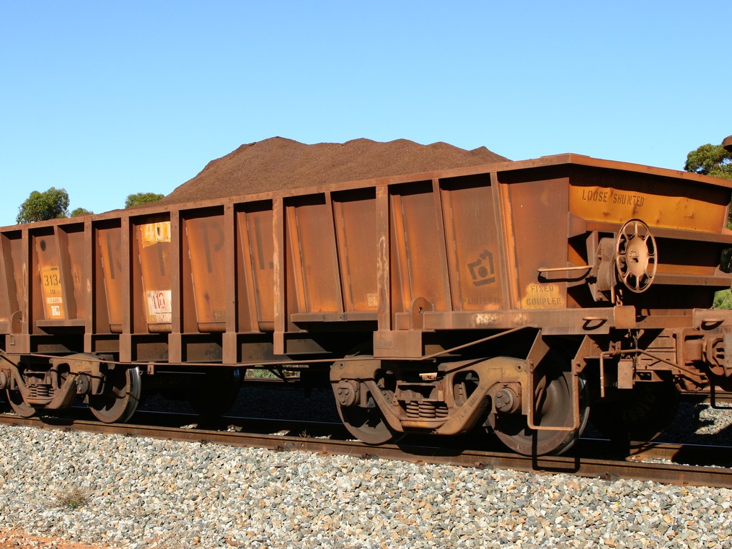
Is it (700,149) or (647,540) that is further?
(700,149)

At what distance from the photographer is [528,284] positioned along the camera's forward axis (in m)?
8.28

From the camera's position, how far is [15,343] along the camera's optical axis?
12638 millimetres

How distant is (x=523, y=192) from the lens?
8199mm

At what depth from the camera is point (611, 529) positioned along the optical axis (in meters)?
6.52

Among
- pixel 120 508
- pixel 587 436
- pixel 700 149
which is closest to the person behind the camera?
pixel 120 508

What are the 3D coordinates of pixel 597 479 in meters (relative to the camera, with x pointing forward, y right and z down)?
(7.59, 2.07, 1.84)

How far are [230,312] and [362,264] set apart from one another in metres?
2.04

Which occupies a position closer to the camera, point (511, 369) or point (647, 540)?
point (647, 540)

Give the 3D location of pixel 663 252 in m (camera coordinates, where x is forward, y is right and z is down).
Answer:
(8.85, 3.09, -0.23)

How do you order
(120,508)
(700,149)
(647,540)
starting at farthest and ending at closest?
(700,149), (120,508), (647,540)

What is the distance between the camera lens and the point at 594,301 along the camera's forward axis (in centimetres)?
811

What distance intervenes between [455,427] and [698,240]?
3264 millimetres

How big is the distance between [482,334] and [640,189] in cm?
216

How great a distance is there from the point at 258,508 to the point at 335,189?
3658 millimetres

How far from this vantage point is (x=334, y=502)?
7633 mm

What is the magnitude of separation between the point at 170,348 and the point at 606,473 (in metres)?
5.87

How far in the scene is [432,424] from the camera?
8.89 metres

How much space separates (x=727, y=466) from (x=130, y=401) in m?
7.89

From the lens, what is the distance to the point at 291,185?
5785 cm

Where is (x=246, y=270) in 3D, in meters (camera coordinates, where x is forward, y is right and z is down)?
(10.52, -1.50, -0.05)

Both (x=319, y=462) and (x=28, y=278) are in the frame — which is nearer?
(x=319, y=462)

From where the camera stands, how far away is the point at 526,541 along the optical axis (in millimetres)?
6499
